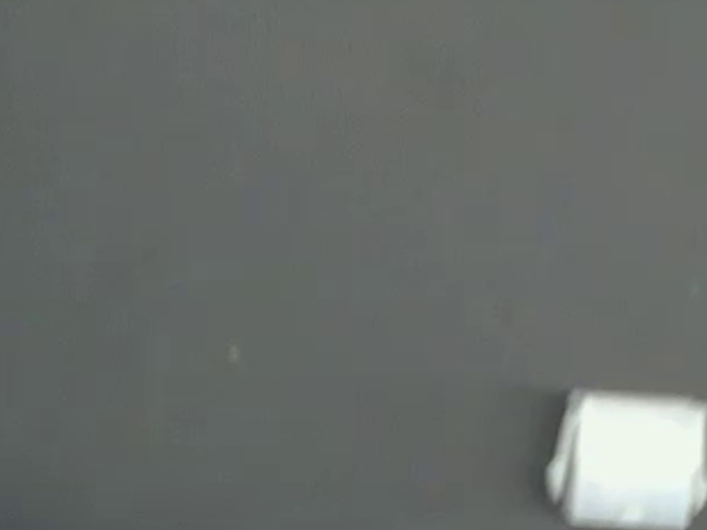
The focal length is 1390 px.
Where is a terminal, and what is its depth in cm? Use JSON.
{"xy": [630, 462], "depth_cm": 26.5}
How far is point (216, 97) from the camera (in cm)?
26.4
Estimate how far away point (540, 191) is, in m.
0.273
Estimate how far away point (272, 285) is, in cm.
26.7
